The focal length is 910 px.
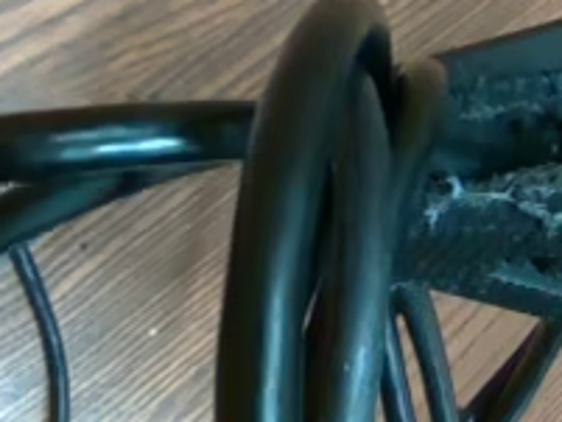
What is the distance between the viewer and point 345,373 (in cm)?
7.4

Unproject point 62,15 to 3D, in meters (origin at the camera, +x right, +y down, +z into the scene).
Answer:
(-0.060, -0.054, 0.248)

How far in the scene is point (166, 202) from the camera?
27.5 centimetres

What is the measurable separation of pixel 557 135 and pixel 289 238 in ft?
0.132

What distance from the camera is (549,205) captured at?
9.5 centimetres

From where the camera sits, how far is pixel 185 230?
28.0 cm

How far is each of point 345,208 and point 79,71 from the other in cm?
18.9

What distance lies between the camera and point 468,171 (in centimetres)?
9.8

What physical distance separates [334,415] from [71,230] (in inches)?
7.69

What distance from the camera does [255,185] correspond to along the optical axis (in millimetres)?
75

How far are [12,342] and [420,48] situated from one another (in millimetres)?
173

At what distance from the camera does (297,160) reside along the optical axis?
0.076m

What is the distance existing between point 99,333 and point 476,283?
0.177 meters

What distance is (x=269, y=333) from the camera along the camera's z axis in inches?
2.75

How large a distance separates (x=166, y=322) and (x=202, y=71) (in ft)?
0.255

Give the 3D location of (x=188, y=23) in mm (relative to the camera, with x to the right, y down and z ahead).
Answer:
(-28, -56, 271)

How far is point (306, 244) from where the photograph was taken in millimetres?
74

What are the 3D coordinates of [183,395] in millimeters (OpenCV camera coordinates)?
(-31, 57, 288)
